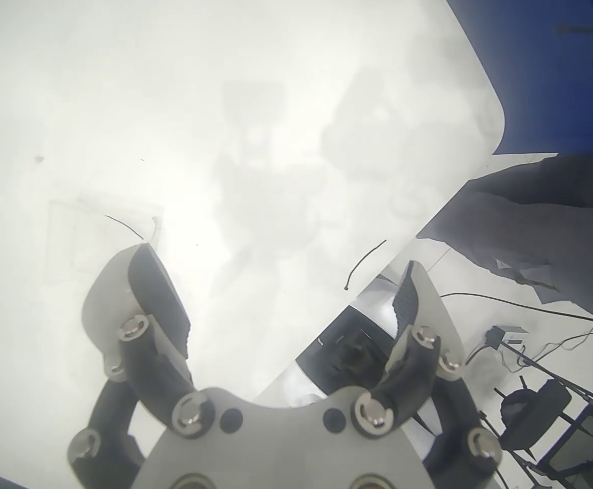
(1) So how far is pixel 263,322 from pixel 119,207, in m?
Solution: 0.238
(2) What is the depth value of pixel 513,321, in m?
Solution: 1.545
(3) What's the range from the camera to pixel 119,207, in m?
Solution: 0.271
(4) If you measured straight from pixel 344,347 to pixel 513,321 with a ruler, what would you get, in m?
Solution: 1.387
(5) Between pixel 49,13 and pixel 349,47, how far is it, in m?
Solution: 0.319
